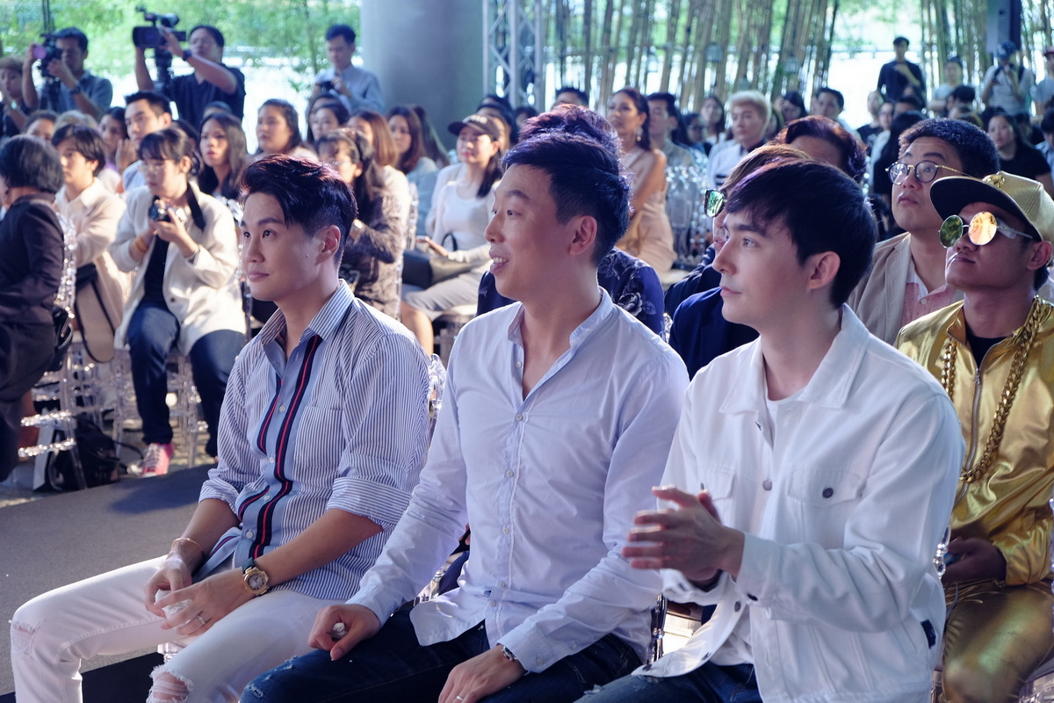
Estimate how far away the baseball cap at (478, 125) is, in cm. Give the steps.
Endpoints: (448, 126), (500, 132)
Physical span: about 22.2 cm
Span in pixels = sqrt((500 - 448)^2 + (132 - 126)^2) = 52 px
Focal length: about 1780 px
Distance = focal length * physical span / span in pixels = 1780 * 22.2 / 52 = 759.9 cm
